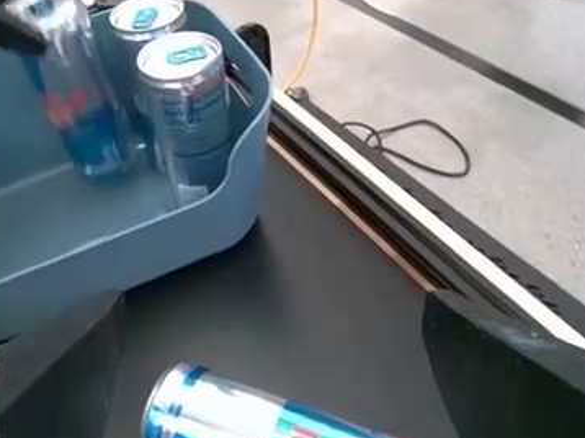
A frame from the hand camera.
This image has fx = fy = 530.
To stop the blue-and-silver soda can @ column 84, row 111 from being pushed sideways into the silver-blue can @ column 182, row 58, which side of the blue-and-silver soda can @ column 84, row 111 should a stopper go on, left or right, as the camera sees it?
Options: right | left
right
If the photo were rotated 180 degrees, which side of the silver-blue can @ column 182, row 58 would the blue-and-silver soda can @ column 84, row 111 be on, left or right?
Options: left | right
right
